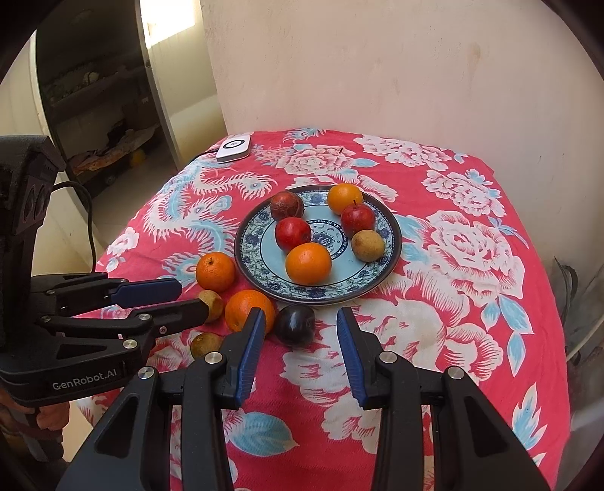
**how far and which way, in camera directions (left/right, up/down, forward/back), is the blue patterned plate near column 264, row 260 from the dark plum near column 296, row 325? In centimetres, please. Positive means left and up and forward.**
2.9, 3.8, 6.1

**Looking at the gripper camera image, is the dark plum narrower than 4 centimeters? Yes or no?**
yes

